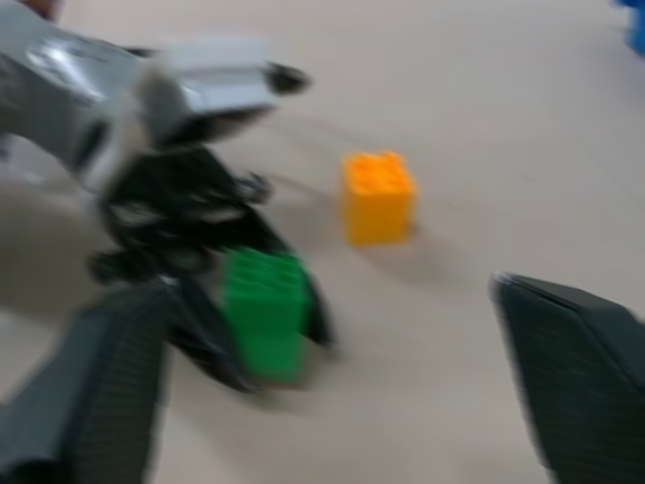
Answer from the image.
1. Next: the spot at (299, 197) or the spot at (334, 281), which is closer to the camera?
spot at (334, 281)
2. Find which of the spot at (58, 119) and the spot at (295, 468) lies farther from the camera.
spot at (58, 119)
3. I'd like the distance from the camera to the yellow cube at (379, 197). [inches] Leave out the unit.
10.6
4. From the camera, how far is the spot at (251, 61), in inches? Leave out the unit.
7.7
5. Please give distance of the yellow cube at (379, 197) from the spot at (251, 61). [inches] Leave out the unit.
4.0
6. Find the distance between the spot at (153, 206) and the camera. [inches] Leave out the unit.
8.7
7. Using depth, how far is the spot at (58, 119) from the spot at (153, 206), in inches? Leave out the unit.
2.5
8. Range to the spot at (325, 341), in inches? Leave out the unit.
9.2
